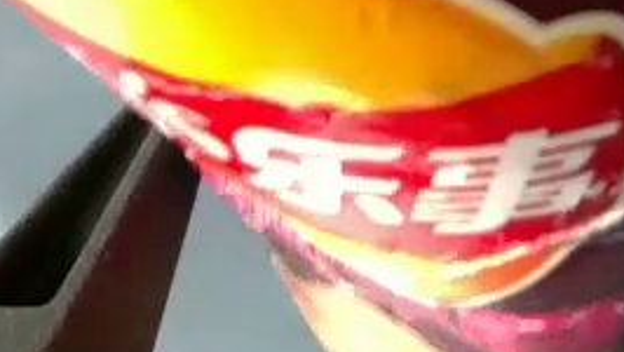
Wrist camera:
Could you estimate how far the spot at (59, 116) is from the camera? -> 27.7 centimetres.
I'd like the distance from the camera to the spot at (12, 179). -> 27.3 centimetres.
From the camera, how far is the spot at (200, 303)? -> 23.6 centimetres.
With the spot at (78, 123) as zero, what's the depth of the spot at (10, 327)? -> -19.1 centimetres.
